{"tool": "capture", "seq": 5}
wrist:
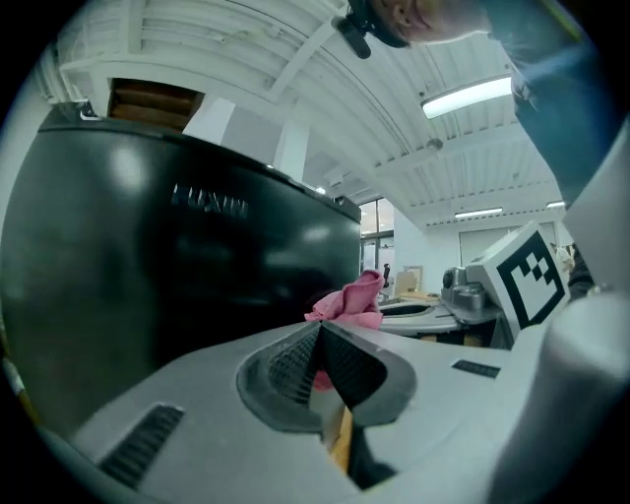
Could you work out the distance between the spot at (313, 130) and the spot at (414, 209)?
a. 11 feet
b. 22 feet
a. 11 feet
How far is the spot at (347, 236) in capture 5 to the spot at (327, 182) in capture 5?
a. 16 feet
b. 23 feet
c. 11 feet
b. 23 feet
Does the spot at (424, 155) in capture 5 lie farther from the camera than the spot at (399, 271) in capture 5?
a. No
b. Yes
a. No
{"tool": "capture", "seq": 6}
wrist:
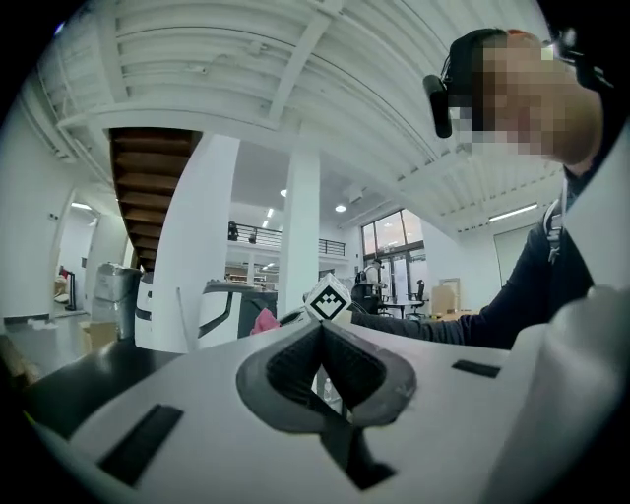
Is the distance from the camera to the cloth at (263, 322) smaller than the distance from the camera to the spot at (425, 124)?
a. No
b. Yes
b. Yes
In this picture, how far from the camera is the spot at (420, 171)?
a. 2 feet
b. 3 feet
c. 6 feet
c. 6 feet
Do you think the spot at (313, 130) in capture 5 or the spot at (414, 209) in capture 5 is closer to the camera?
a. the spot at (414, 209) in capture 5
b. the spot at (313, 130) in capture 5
b. the spot at (313, 130) in capture 5
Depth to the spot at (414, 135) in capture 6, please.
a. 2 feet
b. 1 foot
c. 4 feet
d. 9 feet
c. 4 feet
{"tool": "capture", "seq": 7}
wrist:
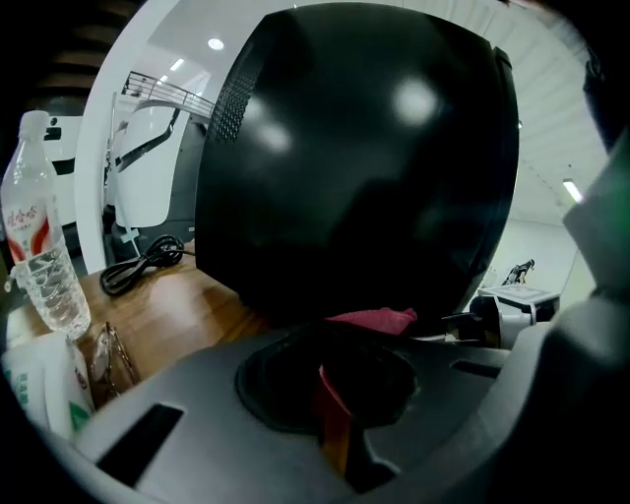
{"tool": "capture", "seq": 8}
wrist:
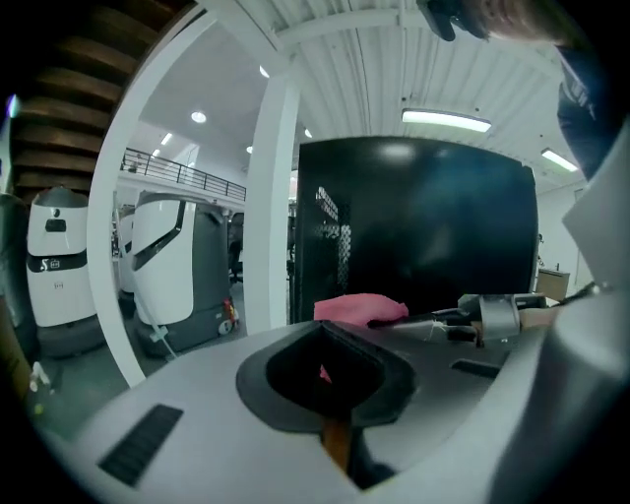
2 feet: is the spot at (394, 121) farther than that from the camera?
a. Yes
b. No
a. Yes
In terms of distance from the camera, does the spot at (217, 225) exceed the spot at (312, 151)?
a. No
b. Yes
b. Yes
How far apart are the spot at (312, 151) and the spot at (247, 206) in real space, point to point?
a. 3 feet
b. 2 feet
a. 3 feet
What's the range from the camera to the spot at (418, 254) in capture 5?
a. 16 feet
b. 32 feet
a. 16 feet
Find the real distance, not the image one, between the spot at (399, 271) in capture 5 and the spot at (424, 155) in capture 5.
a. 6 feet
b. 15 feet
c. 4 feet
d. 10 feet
b. 15 feet
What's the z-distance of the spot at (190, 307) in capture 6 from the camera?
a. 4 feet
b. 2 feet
a. 4 feet
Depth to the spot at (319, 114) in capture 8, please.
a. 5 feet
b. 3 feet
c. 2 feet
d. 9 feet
a. 5 feet
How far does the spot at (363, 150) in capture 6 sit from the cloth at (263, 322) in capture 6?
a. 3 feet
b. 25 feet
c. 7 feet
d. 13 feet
c. 7 feet
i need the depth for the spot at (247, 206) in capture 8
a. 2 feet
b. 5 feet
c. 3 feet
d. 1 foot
c. 3 feet
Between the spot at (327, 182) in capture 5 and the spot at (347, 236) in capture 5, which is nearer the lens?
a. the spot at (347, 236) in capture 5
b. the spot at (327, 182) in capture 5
a. the spot at (347, 236) in capture 5
